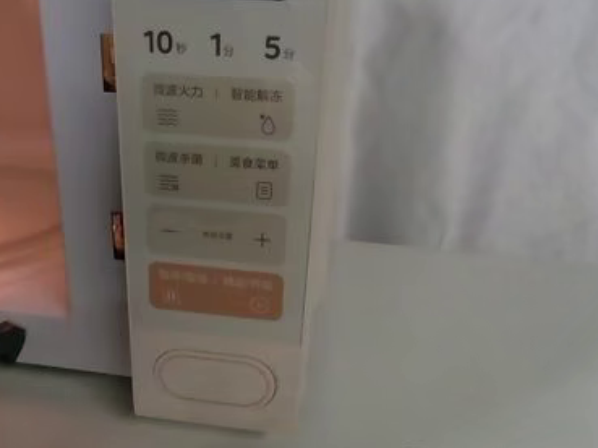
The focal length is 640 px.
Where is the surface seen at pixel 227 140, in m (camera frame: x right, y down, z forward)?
(-0.028, -0.032, 0.247)

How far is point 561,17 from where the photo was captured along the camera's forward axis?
560mm

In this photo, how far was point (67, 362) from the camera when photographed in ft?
1.081

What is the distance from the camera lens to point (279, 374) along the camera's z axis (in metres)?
0.287

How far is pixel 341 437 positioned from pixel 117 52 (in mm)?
212

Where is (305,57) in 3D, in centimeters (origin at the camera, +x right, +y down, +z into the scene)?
(0.2, -5.9, 23.4)

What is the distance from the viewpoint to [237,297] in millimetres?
273

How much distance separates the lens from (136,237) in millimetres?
266

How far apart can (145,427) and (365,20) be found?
16.07 inches

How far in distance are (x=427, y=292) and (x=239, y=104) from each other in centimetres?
27.2

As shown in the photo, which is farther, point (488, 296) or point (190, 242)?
point (488, 296)

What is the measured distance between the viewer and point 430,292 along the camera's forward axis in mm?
470

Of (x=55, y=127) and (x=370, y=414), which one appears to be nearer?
(x=55, y=127)

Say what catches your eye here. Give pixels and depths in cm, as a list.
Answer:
- wide cream button (211, 377): 29.0 cm
- orange key (217, 291): 27.2 cm

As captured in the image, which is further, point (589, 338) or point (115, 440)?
point (589, 338)

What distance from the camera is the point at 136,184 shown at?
0.257 meters

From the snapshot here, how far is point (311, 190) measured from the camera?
25.3 centimetres
